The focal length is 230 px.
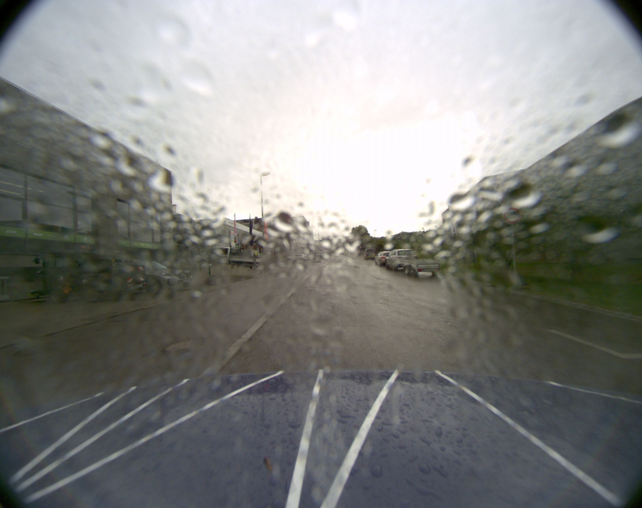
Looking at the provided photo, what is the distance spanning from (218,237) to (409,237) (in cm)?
2249

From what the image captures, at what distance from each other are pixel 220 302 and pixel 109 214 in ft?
35.2

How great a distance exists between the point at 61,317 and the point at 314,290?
8440 millimetres

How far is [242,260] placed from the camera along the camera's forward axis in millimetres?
18966

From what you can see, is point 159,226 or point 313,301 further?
point 159,226

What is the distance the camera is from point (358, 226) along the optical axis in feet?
261

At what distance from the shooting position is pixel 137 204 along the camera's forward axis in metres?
15.0

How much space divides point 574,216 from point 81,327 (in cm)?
1559

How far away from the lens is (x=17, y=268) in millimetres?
9292

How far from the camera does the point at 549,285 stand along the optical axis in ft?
29.6

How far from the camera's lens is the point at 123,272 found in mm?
8112

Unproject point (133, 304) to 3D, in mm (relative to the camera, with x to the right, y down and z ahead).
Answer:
(-7073, 1787, 8439)

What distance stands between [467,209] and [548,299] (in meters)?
30.5

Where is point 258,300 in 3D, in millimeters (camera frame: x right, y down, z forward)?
(-2390, 1643, 8401)

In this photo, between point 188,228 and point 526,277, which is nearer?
point 526,277

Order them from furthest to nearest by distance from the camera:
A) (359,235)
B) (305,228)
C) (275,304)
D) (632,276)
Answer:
1. (359,235)
2. (305,228)
3. (632,276)
4. (275,304)

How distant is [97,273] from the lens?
8267 mm

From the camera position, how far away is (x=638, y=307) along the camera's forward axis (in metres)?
5.54

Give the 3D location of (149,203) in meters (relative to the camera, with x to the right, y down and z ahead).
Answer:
(-12.19, -3.71, 15.89)

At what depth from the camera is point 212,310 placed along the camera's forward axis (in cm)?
716

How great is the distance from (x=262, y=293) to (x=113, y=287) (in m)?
5.34

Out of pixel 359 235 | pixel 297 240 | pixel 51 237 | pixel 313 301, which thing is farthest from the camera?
pixel 359 235

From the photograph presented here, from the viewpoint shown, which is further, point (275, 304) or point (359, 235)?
point (359, 235)
